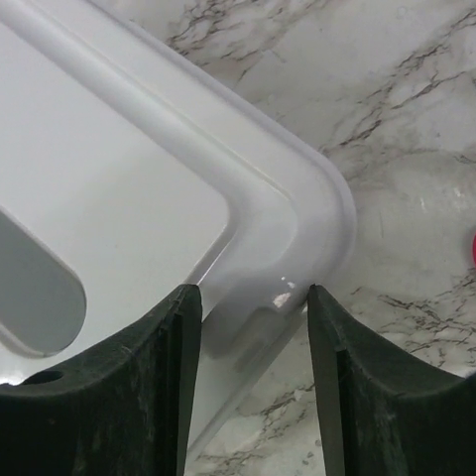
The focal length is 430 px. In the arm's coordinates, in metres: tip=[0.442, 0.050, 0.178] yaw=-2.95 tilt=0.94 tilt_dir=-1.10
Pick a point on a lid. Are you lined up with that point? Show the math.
Lid: pixel (72, 180)
Spot straight below the gripper: (260, 293)
Gap right in the image ≈ -0.085 m
Gap up in the image ≈ 0.046 m
Image right, in the arm's axes = (cos(yaw), sin(yaw)) = (cos(-2.95), sin(-2.95)) = (-0.982, -0.190)
Image up, in the arm's axes = (-sin(yaw), cos(yaw)) = (0.190, -0.982)
Move = gap right * image right + gap up * image up = -0.085 * (-0.982, -0.190) + 0.046 * (0.190, -0.982) = (0.092, -0.029) m
Goal = tip + move = (0.442, 0.050) + (0.092, -0.029) = (0.534, 0.021) m
Length of the move = sqrt(0.092^2 + (-0.029)^2) = 0.096 m
Lined up (within 0.02 m)? 0.096 >= 0.02, so no
